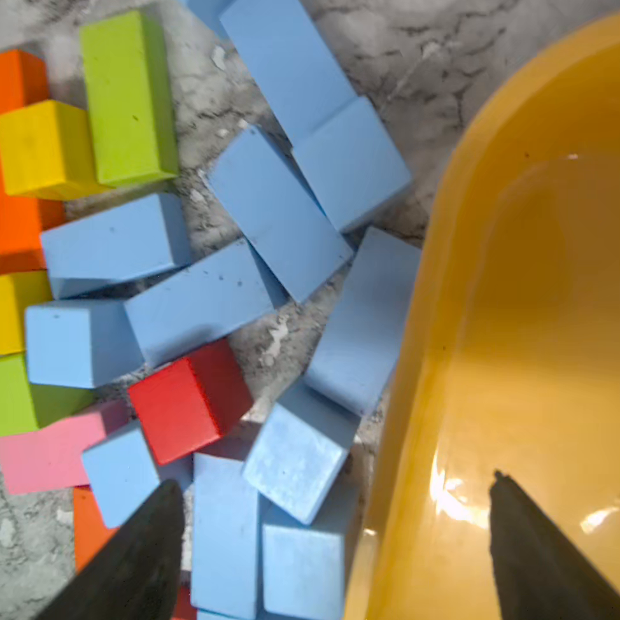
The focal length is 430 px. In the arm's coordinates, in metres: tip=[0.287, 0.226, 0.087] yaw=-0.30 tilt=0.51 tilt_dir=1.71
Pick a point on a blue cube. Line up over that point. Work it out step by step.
Blue cube: at (298, 457)
Going straight down, the gripper lands at: (380, 413)
Offset right in the picture ≈ -0.027 m
Offset up in the picture ≈ -0.011 m
Picture right, in the arm's axes = (cos(yaw), sin(yaw)) = (cos(-0.30), sin(-0.30)) = (0.955, -0.296)
Picture up, in the arm's axes = (-sin(yaw), cos(yaw)) = (0.296, 0.955)
Move = offset right × picture right + offset up × picture up = -0.027 × (0.955, -0.296) + (-0.011) × (0.296, 0.955) = (-0.029, -0.003) m
New position = tip + move = (0.287, 0.226) + (-0.029, -0.003) = (0.258, 0.223) m
Distance to move = √((-0.029)² + (-0.003)²) = 0.029 m
Lined up before the move (within 0.02 m)? 0.029 ≥ 0.02, so no
